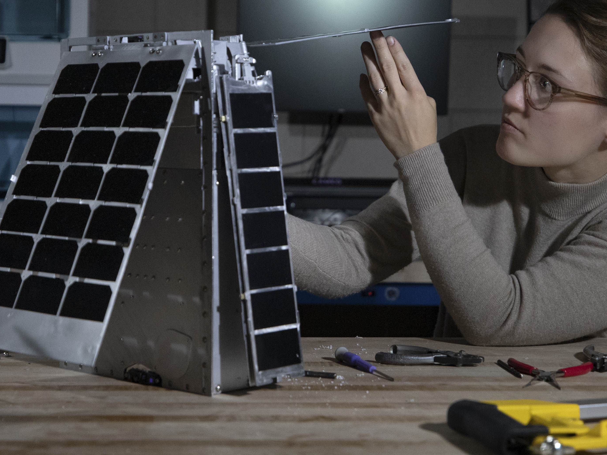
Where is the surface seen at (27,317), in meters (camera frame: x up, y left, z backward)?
(-0.09, 0.26, -0.89)

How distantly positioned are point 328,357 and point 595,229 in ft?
1.49

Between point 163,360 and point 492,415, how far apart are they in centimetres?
33

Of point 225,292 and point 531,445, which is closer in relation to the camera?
point 531,445

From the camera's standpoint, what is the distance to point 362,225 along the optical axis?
1.50m

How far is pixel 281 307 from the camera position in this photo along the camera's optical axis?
92 centimetres

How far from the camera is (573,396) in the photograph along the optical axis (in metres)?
0.94

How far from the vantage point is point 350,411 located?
850 millimetres

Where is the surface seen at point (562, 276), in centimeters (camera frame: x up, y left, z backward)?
(-6, -33, -123)

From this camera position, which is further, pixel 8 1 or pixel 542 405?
pixel 8 1

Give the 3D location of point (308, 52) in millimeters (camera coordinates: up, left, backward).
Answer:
(494, -14, -2617)

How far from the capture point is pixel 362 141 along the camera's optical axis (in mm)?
2812

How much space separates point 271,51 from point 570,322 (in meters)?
1.60

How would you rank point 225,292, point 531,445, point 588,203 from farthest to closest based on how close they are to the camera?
point 588,203 → point 225,292 → point 531,445

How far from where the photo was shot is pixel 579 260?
4.13ft

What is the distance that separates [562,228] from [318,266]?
38 cm

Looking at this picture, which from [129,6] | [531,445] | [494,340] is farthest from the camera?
[129,6]

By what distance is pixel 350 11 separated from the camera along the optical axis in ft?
8.63

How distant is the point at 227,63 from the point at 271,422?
35 centimetres

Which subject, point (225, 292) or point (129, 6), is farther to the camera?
point (129, 6)

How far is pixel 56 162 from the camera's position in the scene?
0.97 m

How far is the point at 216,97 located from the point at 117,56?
158 millimetres

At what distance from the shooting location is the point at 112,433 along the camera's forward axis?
75cm
